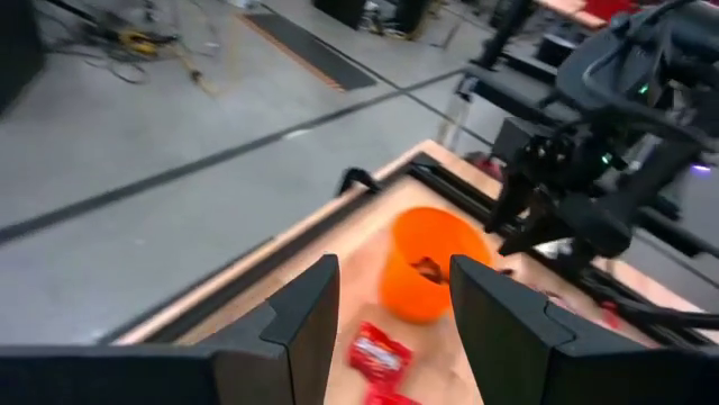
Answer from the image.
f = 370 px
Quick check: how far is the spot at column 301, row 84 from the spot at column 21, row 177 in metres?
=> 1.81 metres
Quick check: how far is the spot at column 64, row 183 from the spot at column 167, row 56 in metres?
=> 1.40 metres
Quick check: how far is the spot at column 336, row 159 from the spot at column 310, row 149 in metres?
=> 0.17 metres
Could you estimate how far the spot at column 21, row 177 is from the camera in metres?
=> 1.54 metres
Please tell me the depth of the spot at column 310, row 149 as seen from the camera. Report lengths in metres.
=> 2.24 metres
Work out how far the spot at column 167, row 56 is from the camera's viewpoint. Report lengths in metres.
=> 2.58 metres
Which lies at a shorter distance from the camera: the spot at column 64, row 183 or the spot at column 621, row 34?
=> the spot at column 621, row 34
